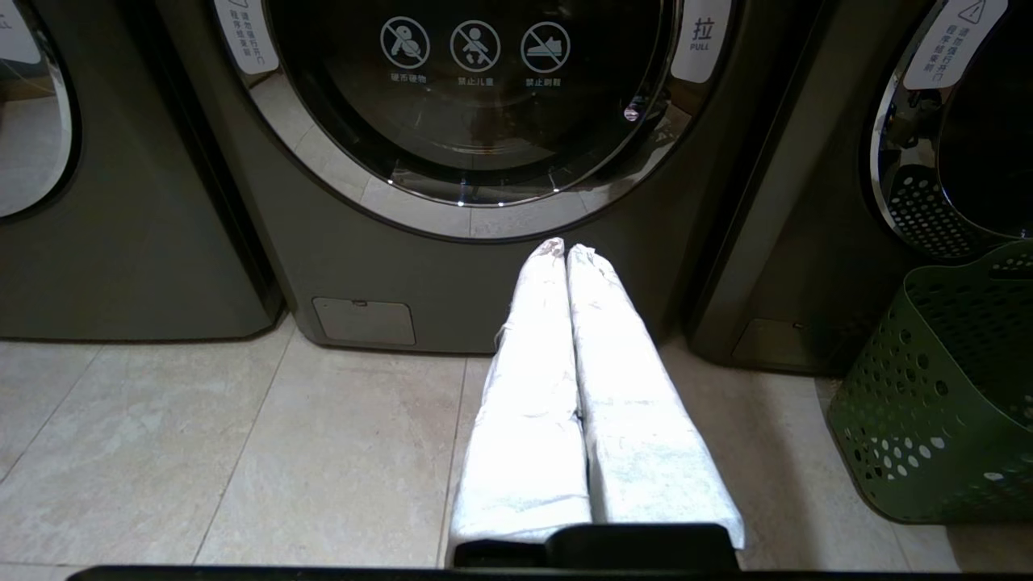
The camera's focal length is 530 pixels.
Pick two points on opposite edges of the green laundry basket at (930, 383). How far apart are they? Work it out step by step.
Physical size ≈ 35.6 cm
Edges: (930, 266), (930, 522)
Apparent size = 522 - 266 = 256 px
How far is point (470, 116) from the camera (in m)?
0.620
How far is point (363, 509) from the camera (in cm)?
77.4
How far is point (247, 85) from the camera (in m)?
0.577
